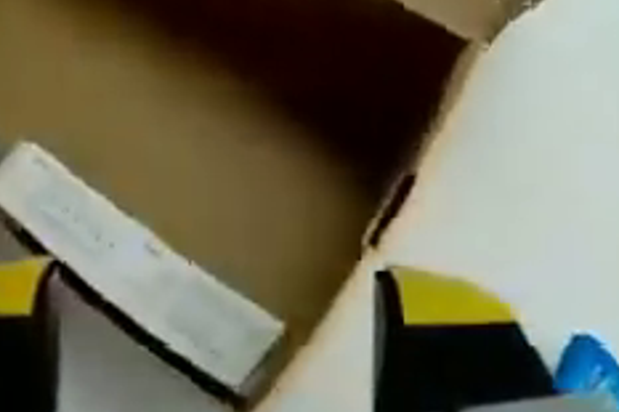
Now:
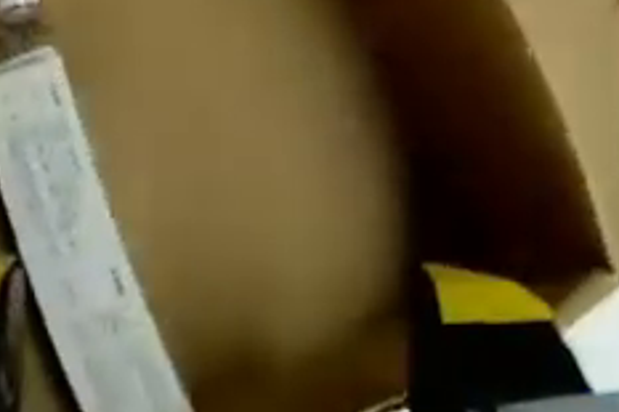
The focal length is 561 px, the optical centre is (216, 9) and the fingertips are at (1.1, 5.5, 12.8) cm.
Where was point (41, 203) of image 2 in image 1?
[71, 232]
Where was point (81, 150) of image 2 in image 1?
[83, 187]
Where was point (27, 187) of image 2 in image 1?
[56, 227]
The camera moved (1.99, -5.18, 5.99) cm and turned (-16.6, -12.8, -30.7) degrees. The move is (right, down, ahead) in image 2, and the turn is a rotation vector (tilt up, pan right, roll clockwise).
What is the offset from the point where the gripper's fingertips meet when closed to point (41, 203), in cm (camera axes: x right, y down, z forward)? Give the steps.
Match in image 1: (71, 232)
Lens distortion: large, but it has little effect on this depth
Corrected for the turn = (71, 232) rotated by (16.6, 12.8, 30.7) degrees = (155, -3)
Shift in y = -3 − 203 = -206 px
Pixels from centre = -3 − 9 = -12 px
Depth = (focal length × move down − pixels from centre × move ahead) / shift = (561 × (-5.18) − (-12) × 5.99) / (-206) = (-2905.98 − (-71.88)) / (-206) = -2834.1 / (-206) = 13.8 cm
Right of the camera ≈ -4.7 cm
Down from the camera ≈ 5.1 cm
From the fingertips = (right, down, depth) − fingertips = (-4.7, 5.1, 13.8) − (1.1, 5.5, 12.8) = (-5.8, -0.4, 1.0) cm
Between the fingers? no
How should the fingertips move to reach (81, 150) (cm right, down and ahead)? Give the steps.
Match in image 1: (83, 187)
Lens distortion: large, but it has little effect on this depth
Corrected for the turn = (83, 187) rotated by (16.6, 12.8, 30.7) degrees = (183, -31)
Shift in y = -31 − 150 = -181 px
Pixels from centre = -31 − 9 = -40 px
Depth = (focal length × move down − pixels from centre × move ahead) / shift = (561 × (-5.18) − (-40) × 5.99) / (-181) = (-2905.98 − (-239.6)) / (-181) = -2666.38 / (-181) = 14.7 cm
Right of the camera ≈ -3.7 cm
Down from the camera ≈ 3.9 cm
From the fingertips = (right, down, depth) − fingertips = (-3.7, 3.9, 14.7) − (1.1, 5.5, 12.8) = (-4.8, -1.6, 1.9) cm
Between the fingers? no
